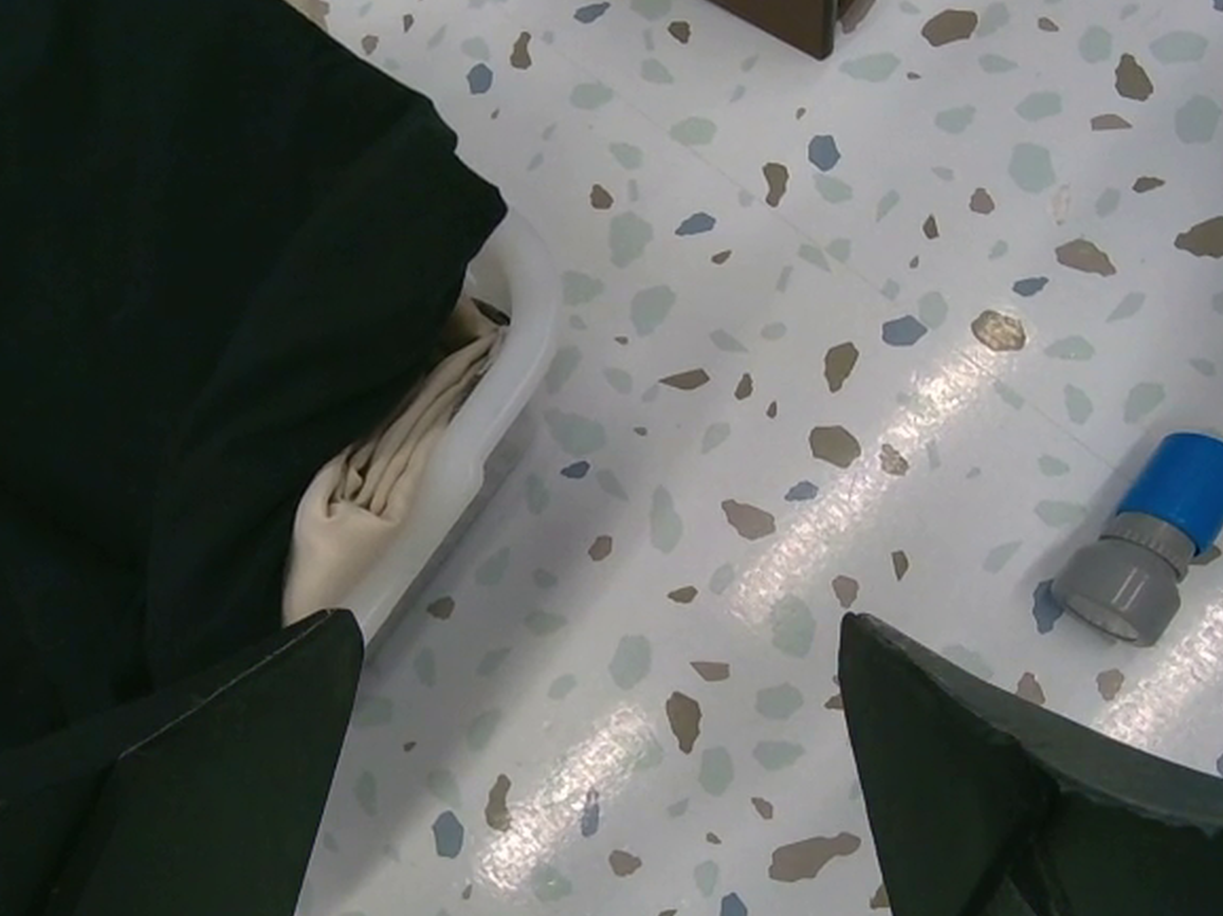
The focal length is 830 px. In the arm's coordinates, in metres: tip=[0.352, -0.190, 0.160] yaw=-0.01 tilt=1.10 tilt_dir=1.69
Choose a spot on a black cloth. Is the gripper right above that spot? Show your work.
Black cloth: at (216, 229)
Spot straight below the gripper: (716, 664)
Offset right in the picture ≈ -0.104 m
Offset up in the picture ≈ 0.103 m
Picture right, in the arm's axes = (cos(yaw), sin(yaw)) = (cos(-0.01), sin(-0.01)) = (1.000, -0.010)
Picture up, in the arm's axes = (-sin(yaw), cos(yaw)) = (0.010, 1.000)
Move = offset right × picture right + offset up × picture up = -0.104 × (1.000, -0.010) + 0.103 × (0.010, 1.000) = (-0.103, 0.104) m
Goal = tip + move = (0.352, -0.190) + (-0.103, 0.104) = (0.249, -0.086) m
Length of the move = √((-0.103)² + 0.104²) = 0.146 m
Lined up (within 0.02 m)? 0.146 ≥ 0.02, so no
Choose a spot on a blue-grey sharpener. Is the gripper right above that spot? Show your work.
Blue-grey sharpener: at (1120, 582)
Spot straight below the gripper: (716, 664)
Offset right in the picture ≈ 0.125 m
Offset up in the picture ≈ 0.021 m
Picture right, in the arm's axes = (cos(yaw), sin(yaw)) = (cos(-0.01), sin(-0.01)) = (1.000, -0.010)
Picture up, in the arm's axes = (-sin(yaw), cos(yaw)) = (0.010, 1.000)
Move = offset right × picture right + offset up × picture up = 0.125 × (1.000, -0.010) + 0.021 × (0.010, 1.000) = (0.125, 0.020) m
Goal = tip + move = (0.352, -0.190) + (0.125, 0.020) = (0.477, -0.170) m
Length of the move = √(0.125² + 0.020²) = 0.127 m
Lined up (within 0.02 m)? 0.127 ≥ 0.02, so no
